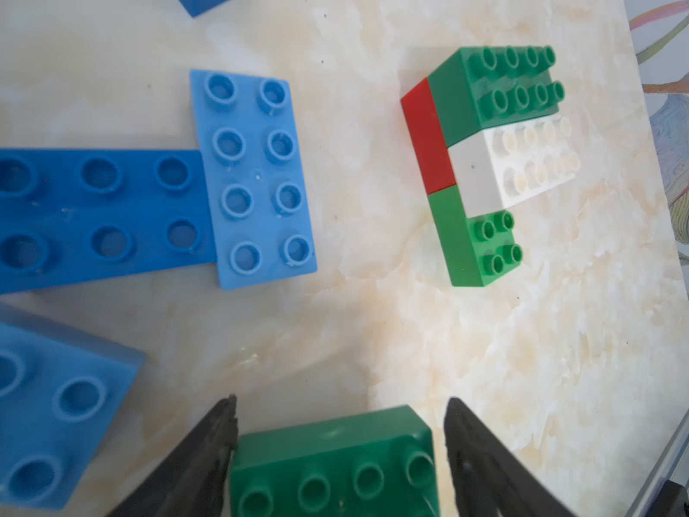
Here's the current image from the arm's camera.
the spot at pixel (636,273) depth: 10.0 inches
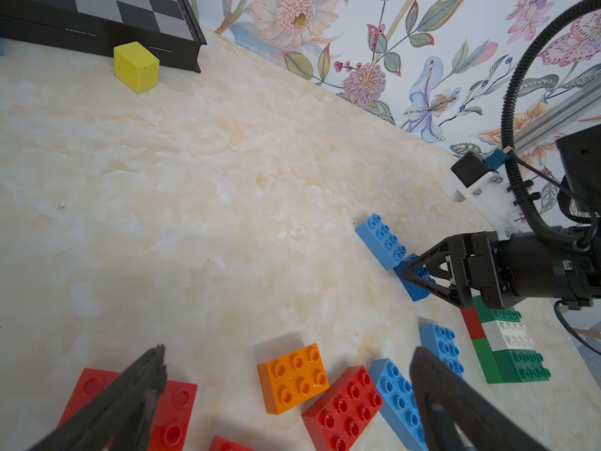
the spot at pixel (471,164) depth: 9.9 inches
